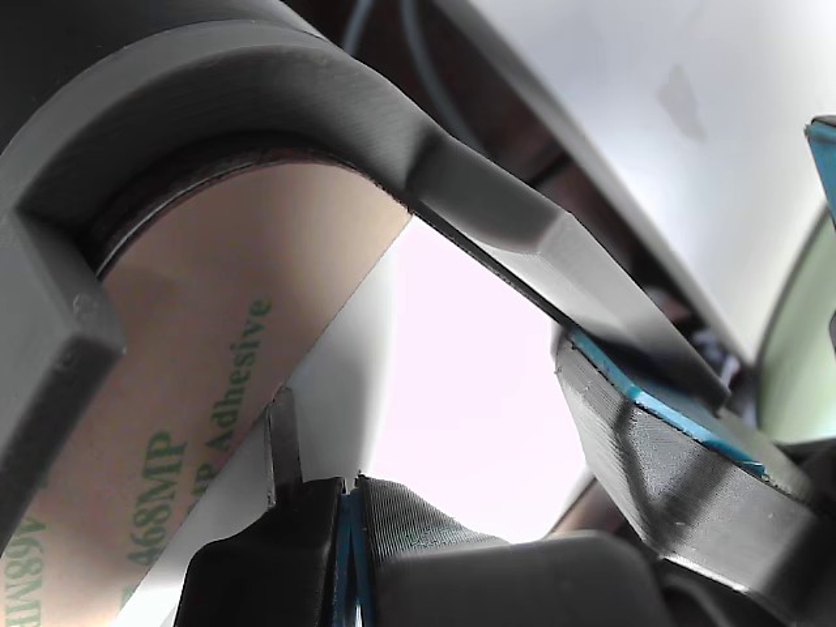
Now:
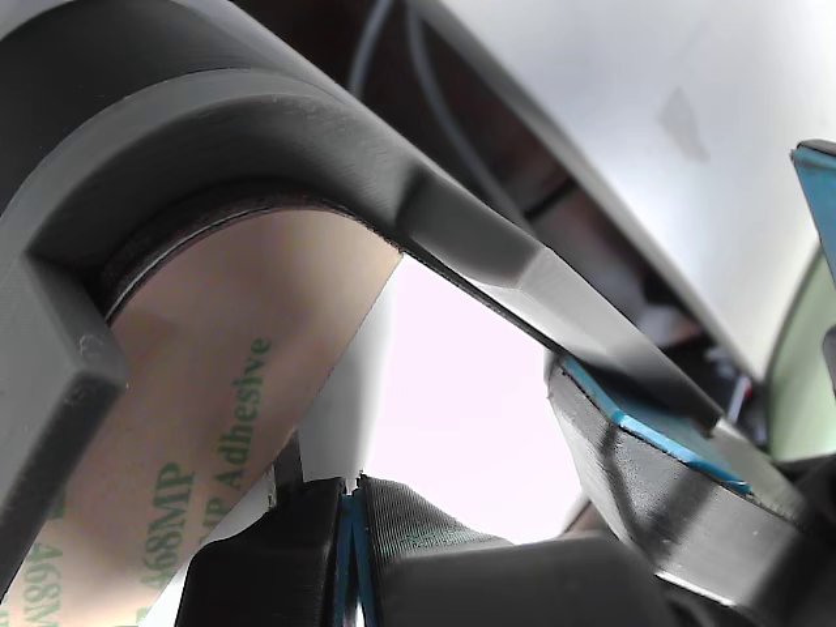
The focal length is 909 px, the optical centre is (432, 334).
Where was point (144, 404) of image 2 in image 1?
[136, 369]
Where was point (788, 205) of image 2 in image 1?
[783, 188]
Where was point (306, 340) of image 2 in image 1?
[308, 304]
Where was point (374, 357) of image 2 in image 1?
[377, 324]
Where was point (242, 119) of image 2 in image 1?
[248, 69]
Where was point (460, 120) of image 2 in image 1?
[458, 91]
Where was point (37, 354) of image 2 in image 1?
[25, 312]
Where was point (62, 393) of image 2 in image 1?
[51, 354]
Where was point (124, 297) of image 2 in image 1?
[116, 252]
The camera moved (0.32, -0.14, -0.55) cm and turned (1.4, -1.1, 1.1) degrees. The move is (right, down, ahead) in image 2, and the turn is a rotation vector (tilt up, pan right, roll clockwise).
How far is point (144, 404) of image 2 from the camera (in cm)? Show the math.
In image 1: (136, 369)
Lens distortion: too large to triangulate
Depth by eye ≈ 10.2 cm
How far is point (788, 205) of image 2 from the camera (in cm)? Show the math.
In image 1: (783, 188)
Lens distortion: too large to triangulate
Depth by eye ≈ 45.1 cm
